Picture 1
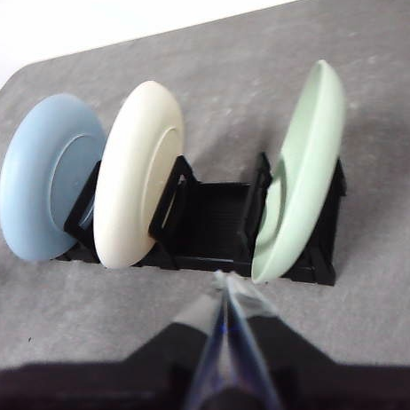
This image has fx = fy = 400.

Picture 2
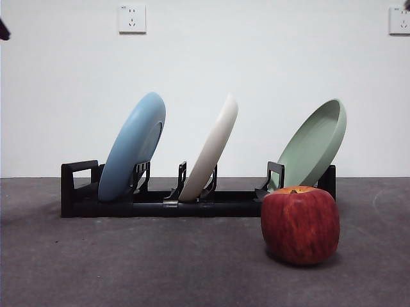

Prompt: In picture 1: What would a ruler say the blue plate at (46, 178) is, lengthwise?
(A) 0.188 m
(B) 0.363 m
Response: A

